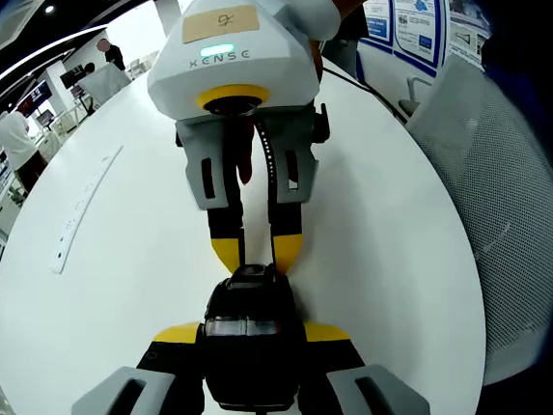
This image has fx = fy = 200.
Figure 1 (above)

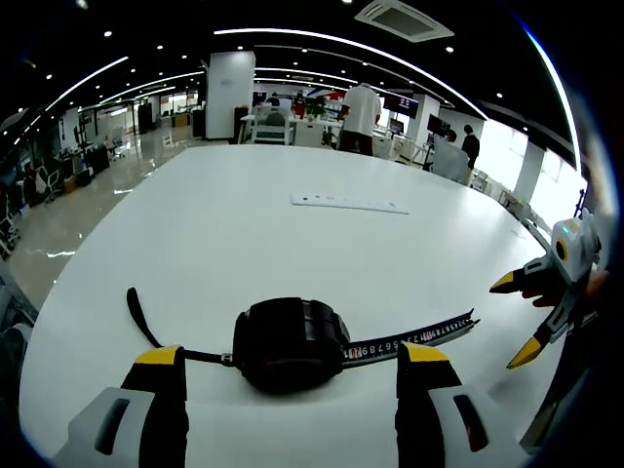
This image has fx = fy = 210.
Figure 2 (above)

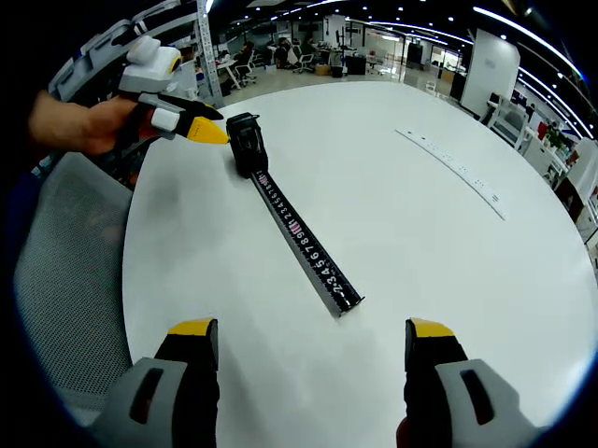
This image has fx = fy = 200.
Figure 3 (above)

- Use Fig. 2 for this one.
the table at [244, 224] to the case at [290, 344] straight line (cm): 25.8
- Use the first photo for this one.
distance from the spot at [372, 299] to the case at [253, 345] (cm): 12.5
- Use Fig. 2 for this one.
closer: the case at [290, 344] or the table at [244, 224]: case
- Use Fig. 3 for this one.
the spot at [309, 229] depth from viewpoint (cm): 22.4
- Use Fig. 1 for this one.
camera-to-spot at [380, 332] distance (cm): 13.2
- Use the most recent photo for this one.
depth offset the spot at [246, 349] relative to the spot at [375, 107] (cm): -30.3
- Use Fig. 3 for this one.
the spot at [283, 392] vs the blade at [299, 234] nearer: spot at [283, 392]
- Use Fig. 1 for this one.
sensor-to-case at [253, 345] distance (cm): 6.8
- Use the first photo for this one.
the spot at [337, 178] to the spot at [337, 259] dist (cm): 10.1
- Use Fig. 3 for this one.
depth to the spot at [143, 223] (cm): 24.7
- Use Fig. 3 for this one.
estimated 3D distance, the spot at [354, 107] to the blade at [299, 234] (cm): 42.9
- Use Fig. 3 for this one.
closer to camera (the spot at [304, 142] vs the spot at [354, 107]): spot at [304, 142]
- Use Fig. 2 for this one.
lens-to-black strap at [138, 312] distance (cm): 17.5
